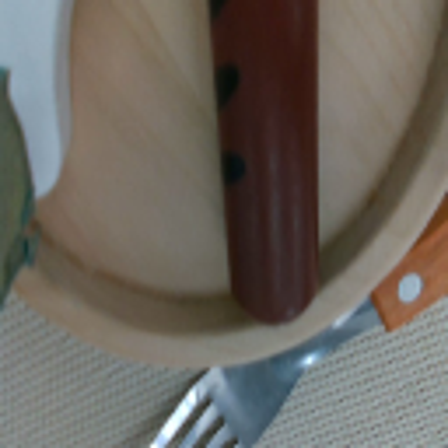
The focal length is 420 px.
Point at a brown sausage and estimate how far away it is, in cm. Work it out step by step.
Pixel: (267, 159)
Edge pixels: (222, 161), (316, 161)
Span in the image = 316 - 222 = 94 px
Actual span ≈ 1.8 cm
Distance = focal length × actual span / span in the image = 420 × 1.8 / 94 = 8.0 cm
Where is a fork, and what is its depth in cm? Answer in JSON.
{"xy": [236, 411], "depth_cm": 11.5}
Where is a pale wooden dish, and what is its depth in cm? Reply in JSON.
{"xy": [124, 264], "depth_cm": 9.5}
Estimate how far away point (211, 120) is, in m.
0.087
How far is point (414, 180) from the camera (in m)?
0.087
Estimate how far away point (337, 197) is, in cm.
9.3
